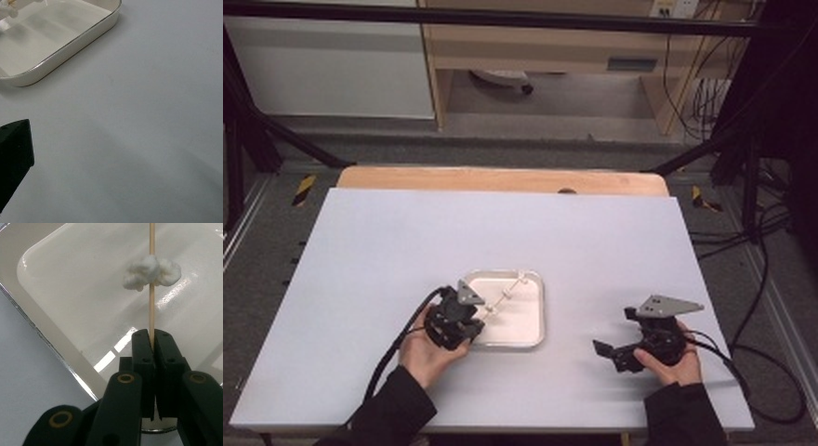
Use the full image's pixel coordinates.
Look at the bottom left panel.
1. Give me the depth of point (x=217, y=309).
11.8 cm
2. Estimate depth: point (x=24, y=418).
11.0 cm
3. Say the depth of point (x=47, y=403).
11.1 cm
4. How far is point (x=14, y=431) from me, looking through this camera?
10.9 cm
